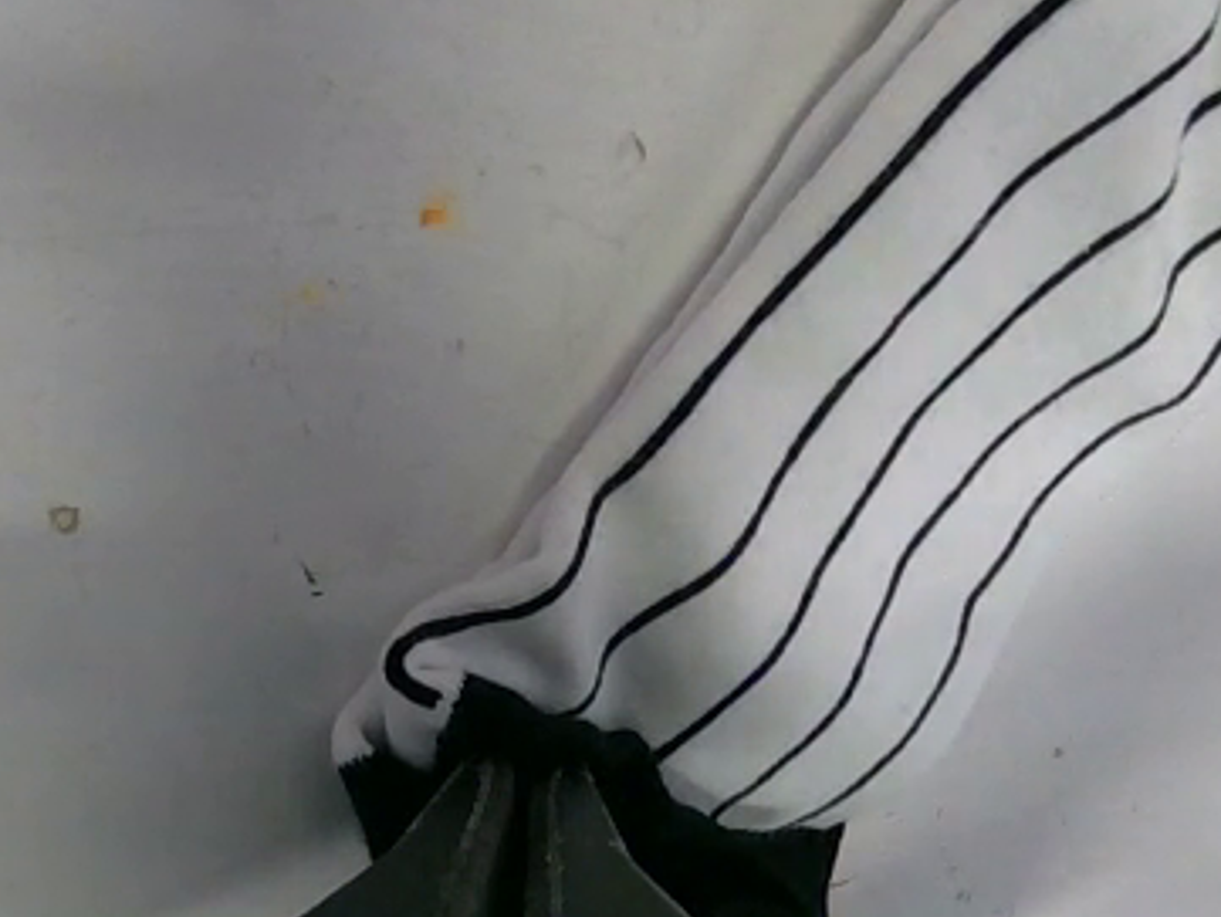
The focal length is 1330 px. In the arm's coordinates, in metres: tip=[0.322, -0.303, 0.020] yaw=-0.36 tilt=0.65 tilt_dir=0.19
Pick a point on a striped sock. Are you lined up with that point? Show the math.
Striped sock: at (955, 441)
Going straight down, the gripper lands at: (478, 727)
Offset right in the picture ≈ 0.067 m
Offset up in the picture ≈ 0.024 m
Picture right, in the arm's axes = (cos(yaw), sin(yaw)) = (cos(-0.36), sin(-0.36)) = (0.936, -0.352)
Picture up, in the arm's axes = (-sin(yaw), cos(yaw)) = (0.352, 0.936)
Move = offset right × picture right + offset up × picture up = 0.067 × (0.936, -0.352) + 0.024 × (0.352, 0.936) = (0.071, -0.001) m
Goal = tip + move = (0.322, -0.303) + (0.071, -0.001) = (0.393, -0.304) m
Length of the move = √(0.071² + (-0.001)²) = 0.071 m
Lined up (within 0.02 m)? 0.071 ≥ 0.02, so no
